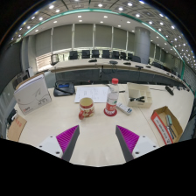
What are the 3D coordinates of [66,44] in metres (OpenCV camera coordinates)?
(-1.955, -3.258, 3.585)

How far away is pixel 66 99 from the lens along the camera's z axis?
0.584 m

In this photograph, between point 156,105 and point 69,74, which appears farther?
point 69,74

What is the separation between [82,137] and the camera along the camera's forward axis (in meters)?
0.346

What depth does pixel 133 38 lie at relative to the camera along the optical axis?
425.6cm

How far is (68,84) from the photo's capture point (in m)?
0.670

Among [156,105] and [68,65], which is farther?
[68,65]

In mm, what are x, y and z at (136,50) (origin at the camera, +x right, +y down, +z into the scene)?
(2196, -2761, 3410)

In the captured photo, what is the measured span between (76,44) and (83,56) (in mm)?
1069

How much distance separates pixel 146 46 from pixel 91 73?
3661 millimetres

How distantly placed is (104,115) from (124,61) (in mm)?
2278

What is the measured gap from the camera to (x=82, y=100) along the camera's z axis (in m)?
0.436

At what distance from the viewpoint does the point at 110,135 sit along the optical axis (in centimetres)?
36.4

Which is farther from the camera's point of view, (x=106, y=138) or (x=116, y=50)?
(x=116, y=50)

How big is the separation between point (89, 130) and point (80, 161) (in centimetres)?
18.0

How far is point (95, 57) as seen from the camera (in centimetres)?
436.3

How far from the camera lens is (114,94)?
0.379 meters

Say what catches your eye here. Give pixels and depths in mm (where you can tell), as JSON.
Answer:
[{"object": "table", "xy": [53, 122], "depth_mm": 396}, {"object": "small jar-like cup", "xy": [86, 108], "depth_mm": 408}, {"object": "water bottle", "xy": [112, 93]}]
